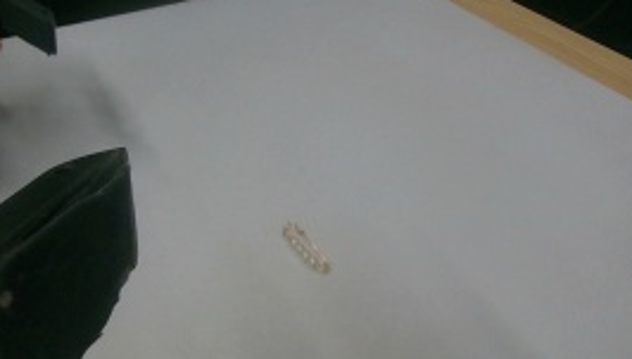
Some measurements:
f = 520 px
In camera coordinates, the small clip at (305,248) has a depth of 0.290 meters.
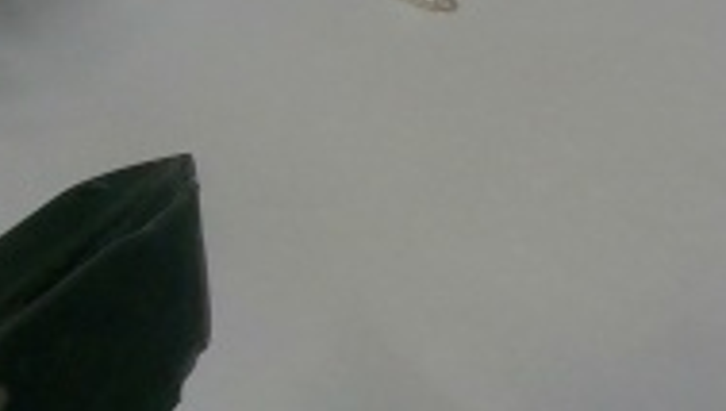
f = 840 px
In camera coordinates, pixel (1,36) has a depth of 0.357 meters.
